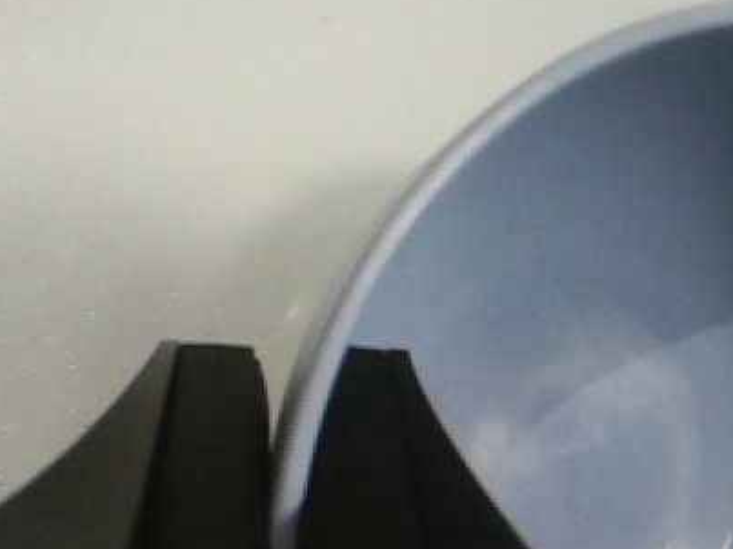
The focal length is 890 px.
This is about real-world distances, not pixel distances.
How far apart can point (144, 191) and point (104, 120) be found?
0.030 meters

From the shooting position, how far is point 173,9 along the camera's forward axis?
32.7 centimetres

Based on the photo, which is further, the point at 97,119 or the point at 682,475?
the point at 97,119

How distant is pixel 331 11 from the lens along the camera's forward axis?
1.127 ft

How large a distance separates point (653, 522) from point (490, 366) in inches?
1.65

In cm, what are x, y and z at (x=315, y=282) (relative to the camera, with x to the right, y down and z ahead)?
(-1.8, 0.3, 32.1)

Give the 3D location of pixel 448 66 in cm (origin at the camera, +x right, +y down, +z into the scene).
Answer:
(3.2, -8.2, 35.1)

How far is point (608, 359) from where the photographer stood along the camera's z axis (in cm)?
16.5

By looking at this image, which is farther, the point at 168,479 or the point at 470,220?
the point at 470,220

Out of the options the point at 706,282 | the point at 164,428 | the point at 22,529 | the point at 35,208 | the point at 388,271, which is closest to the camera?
the point at 22,529

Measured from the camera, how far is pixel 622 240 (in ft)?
0.514

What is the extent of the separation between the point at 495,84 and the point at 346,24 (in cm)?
6.4

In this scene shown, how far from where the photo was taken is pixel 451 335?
0.151 metres

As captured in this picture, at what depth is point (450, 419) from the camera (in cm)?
15.5

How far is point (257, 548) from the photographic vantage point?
0.081m

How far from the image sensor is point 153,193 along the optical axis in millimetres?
313

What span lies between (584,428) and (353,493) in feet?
0.281

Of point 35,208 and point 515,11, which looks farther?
point 515,11

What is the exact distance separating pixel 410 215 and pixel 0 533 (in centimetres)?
7.3

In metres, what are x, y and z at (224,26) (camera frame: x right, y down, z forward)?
(-0.054, -0.095, 0.331)

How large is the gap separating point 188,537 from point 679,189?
0.105 metres

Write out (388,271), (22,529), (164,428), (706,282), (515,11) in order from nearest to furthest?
(22,529), (164,428), (388,271), (706,282), (515,11)

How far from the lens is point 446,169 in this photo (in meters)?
0.131
